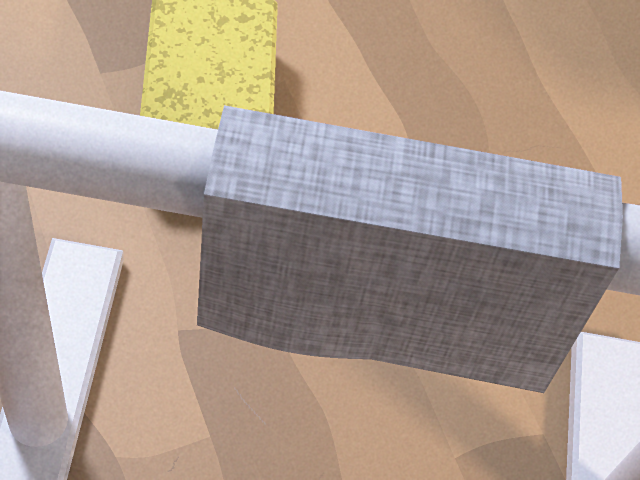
> From the camera's point of view, is the spot at (130, 341) or the spot at (118, 161) farther away?
The spot at (130, 341)
> The spot at (100, 306) and the spot at (376, 134): which is further from the camera?
The spot at (100, 306)
> What distance is the spot at (273, 83) from the camera at? Measure in mm.
535 millimetres
> What's the distance to the spot at (340, 186) from the camera position? Measure in mm.
296 millimetres
> How far apart are the spot at (118, 161) and the spot at (340, 186) in real space, point to point? Measure in mm.
54 millimetres
> The spot at (188, 109) is how far from the camera? Measure in mm.
521 millimetres
> how far is it the spot at (188, 109) to the spot at (130, 341)
Measure in mm.
100 millimetres
